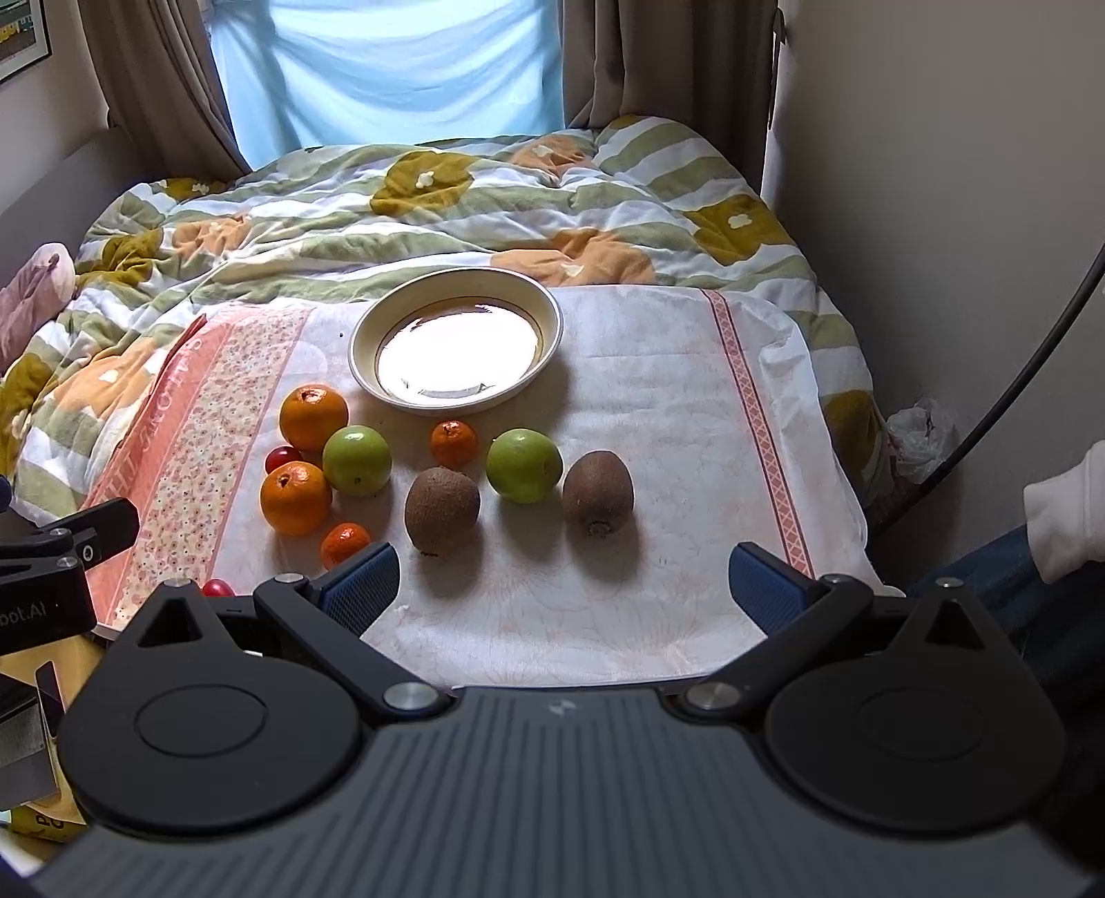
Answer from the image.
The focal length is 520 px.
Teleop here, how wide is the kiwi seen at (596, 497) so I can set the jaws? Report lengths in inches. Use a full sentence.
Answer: From the image, the width of the kiwi seen at (596, 497) is estimated at 1.9 inches.
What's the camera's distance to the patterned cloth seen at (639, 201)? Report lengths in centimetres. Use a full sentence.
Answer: In this image, the depth of the patterned cloth seen at (639, 201) is roughly 96.6 centimetres.
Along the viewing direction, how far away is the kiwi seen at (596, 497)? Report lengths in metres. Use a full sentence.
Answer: The kiwi seen at (596, 497) lies at roughly 0.346 metres from the camera.
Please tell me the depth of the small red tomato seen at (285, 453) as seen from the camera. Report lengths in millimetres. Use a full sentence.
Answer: From where the picture was taken, the small red tomato seen at (285, 453) is about 389 millimetres away.
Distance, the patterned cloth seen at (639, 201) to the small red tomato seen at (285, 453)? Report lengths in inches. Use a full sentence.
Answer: Taking depth into account, the patterned cloth seen at (639, 201) and the small red tomato seen at (285, 453) are 33.2 inches apart.
